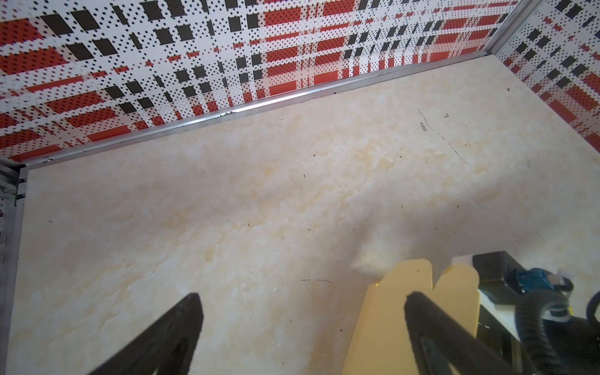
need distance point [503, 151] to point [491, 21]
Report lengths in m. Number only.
0.377
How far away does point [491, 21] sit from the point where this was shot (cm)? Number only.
57.9
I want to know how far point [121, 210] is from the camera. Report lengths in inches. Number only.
13.4
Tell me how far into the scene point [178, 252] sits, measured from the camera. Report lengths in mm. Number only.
322
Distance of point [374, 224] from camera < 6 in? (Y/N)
N
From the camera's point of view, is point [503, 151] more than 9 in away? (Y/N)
Y
